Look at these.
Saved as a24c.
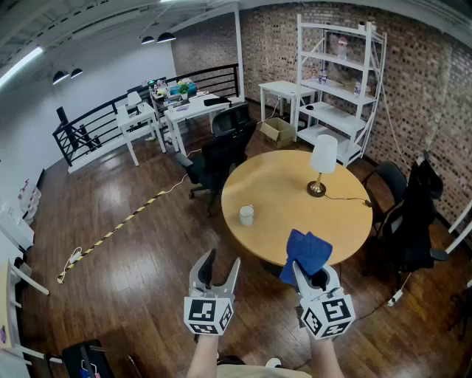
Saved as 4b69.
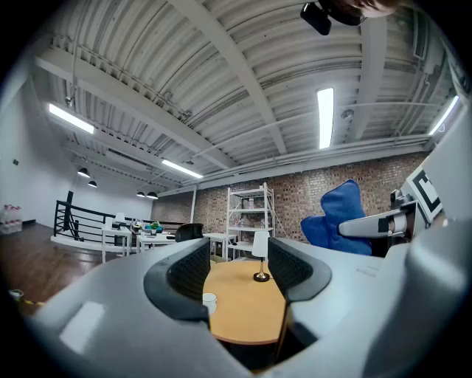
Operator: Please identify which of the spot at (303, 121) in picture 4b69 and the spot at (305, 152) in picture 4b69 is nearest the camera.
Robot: the spot at (303, 121) in picture 4b69
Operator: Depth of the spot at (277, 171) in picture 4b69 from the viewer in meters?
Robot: 2.82 m
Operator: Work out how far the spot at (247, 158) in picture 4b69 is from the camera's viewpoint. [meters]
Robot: 3.23 m
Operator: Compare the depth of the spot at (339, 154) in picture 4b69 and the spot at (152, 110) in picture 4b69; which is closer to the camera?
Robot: the spot at (152, 110) in picture 4b69
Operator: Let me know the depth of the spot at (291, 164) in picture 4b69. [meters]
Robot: 2.65 m
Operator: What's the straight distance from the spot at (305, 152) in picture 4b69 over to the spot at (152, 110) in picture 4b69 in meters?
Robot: 2.95 m
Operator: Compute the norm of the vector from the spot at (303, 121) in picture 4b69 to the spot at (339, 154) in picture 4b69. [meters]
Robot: 1.15 m
